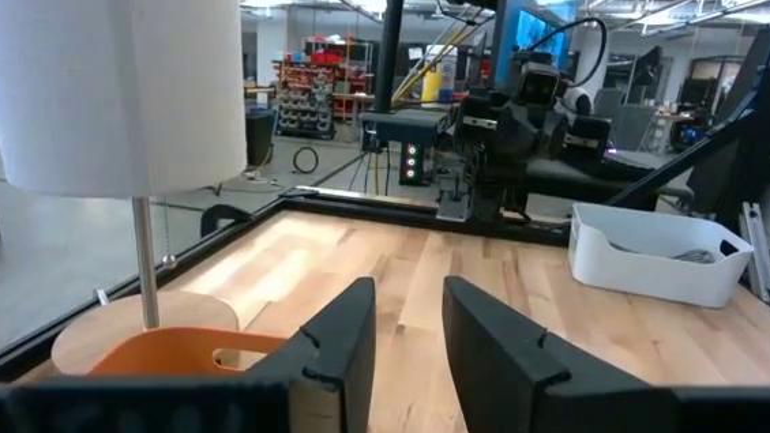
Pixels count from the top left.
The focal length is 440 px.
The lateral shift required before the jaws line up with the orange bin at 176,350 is 0.139 metres to the left.
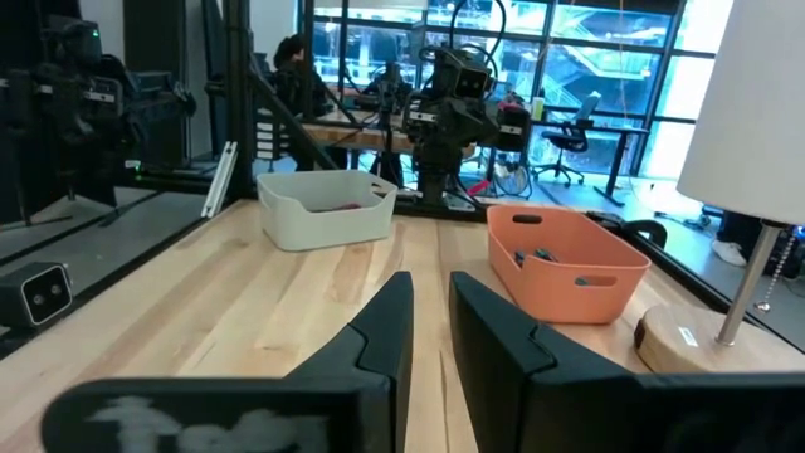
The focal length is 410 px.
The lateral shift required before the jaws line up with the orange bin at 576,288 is 0.174 metres to the right.
